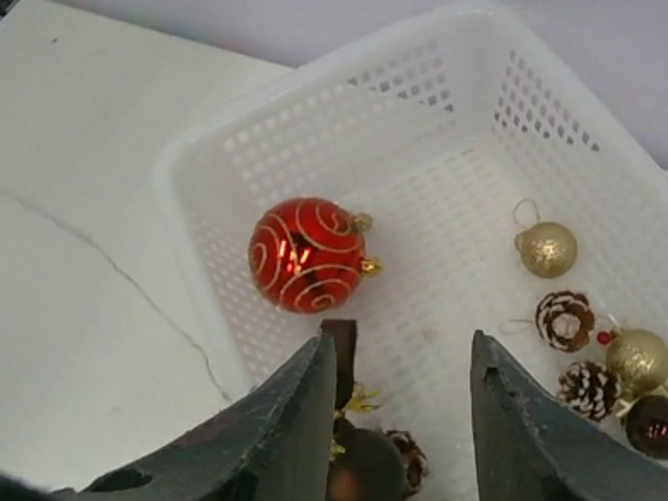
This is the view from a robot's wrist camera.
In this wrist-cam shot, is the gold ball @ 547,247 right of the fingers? yes
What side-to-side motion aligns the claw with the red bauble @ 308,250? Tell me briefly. Should be 7 centimeters to the left.
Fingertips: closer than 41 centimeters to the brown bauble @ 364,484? yes
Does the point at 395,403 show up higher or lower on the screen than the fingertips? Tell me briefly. The point at 395,403 is lower in the photo.
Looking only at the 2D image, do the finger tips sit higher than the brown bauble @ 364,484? Yes.
